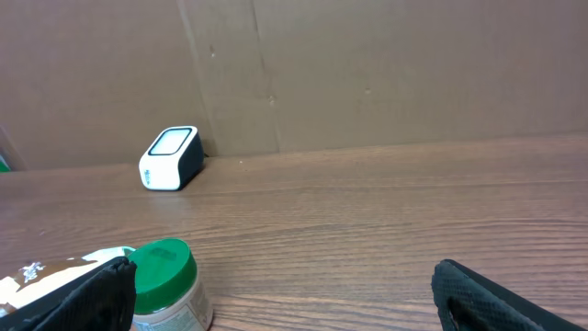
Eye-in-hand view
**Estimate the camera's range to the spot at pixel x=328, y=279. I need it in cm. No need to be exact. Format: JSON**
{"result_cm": 33}

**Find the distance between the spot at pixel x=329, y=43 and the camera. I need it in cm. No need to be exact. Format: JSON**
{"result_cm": 55}

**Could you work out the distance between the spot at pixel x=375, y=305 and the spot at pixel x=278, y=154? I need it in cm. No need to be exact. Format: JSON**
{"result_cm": 41}

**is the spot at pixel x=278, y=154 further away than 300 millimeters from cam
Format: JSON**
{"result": true}

